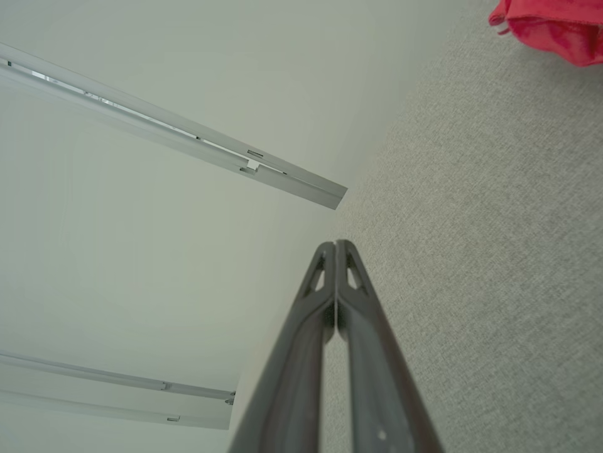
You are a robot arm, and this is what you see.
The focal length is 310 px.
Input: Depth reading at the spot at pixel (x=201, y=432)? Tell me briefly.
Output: Maybe 101.4 centimeters.
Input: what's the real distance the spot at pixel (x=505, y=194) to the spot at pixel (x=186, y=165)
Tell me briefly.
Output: My estimate is 71.6 centimeters.
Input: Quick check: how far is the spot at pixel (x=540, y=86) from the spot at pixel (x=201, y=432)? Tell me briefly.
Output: I'd say 122.2 centimeters.
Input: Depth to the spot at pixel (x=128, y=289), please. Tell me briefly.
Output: Estimated at 99.6 centimeters.
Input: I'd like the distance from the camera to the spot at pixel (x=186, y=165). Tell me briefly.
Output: Approximately 75.8 centimeters.
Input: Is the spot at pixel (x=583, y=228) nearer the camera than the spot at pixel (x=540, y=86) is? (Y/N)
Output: Y
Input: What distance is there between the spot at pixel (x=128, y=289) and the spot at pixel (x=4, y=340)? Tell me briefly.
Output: approx 58.4 centimeters
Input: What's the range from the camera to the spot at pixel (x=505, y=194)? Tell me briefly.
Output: 17.4 centimeters or so.
